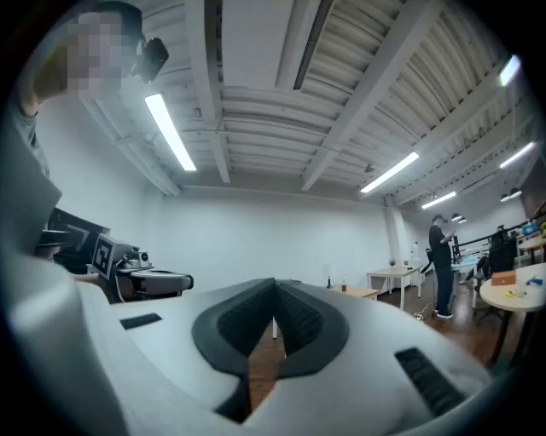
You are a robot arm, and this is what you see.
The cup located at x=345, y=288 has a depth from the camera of 1.42 metres.
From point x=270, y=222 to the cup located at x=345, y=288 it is 1.74 metres.
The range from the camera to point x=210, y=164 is 2.41 metres.
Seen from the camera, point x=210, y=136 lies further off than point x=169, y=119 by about 0.57 metres.
